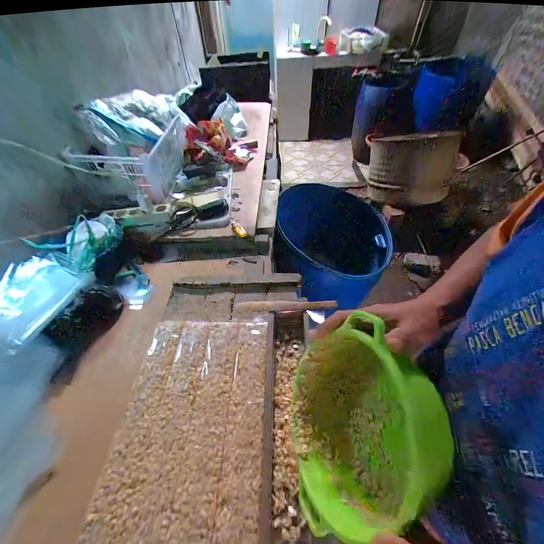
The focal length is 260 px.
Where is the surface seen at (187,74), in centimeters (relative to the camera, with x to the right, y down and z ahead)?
(-59.1, -139.4, 180.1)

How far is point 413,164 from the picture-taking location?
708 mm

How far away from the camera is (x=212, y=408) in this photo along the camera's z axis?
450mm

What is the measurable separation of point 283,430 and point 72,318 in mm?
538

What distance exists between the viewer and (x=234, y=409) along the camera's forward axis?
44.6cm

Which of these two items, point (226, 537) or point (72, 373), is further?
point (72, 373)

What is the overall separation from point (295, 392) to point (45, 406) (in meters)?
0.547

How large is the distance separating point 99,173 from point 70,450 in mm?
781

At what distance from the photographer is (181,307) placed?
0.641 m

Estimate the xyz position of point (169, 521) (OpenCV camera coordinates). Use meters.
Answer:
(-0.143, 0.350, 0.362)

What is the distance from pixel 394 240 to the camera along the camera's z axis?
3.242ft

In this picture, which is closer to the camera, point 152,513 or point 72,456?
point 152,513

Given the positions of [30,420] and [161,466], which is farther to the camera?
[30,420]

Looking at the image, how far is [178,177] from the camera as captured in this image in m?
1.049

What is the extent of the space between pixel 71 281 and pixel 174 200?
0.438 meters

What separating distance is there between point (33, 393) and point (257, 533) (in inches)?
21.11

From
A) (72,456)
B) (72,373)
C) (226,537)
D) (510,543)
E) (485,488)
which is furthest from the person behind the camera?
(72,373)

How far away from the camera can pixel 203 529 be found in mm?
353

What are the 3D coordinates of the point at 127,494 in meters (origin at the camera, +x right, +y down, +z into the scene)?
(-0.216, 0.332, 0.386)

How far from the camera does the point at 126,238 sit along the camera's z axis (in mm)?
847

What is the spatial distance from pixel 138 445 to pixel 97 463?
0.190 meters

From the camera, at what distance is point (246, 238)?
83.7 centimetres

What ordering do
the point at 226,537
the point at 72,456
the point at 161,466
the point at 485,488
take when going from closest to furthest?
the point at 485,488 < the point at 226,537 < the point at 161,466 < the point at 72,456
